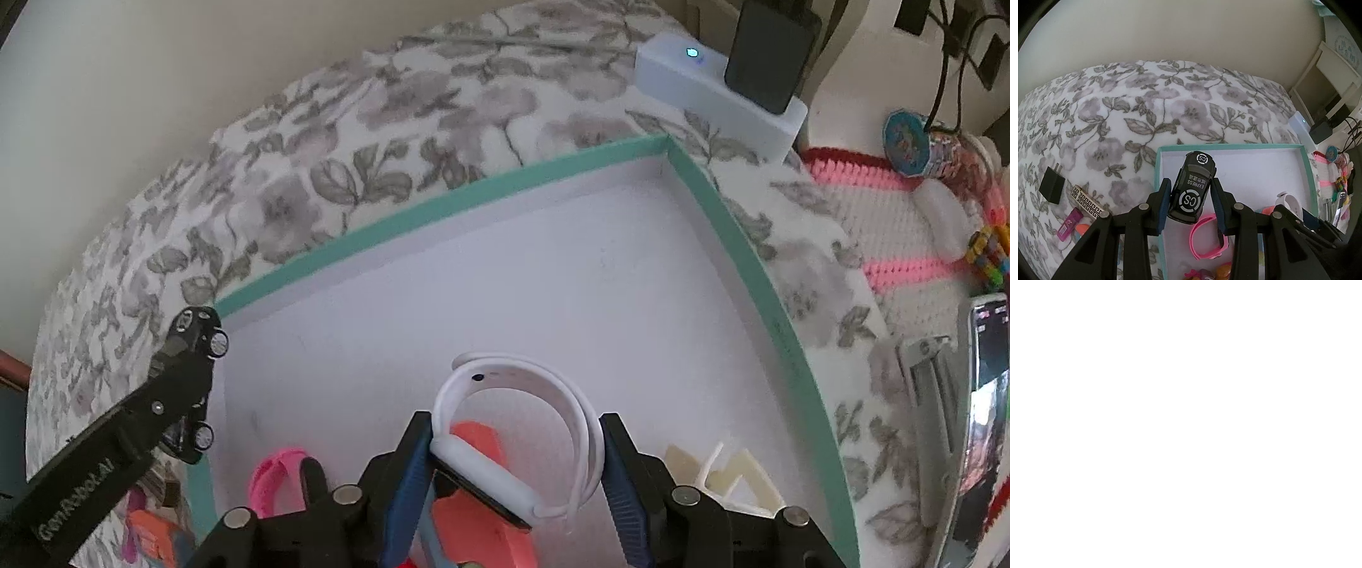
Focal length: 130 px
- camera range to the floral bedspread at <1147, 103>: 0.214 m
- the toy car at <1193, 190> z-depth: 0.104 m
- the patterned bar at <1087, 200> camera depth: 0.129 m
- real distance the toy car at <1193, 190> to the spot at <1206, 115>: 0.156 m
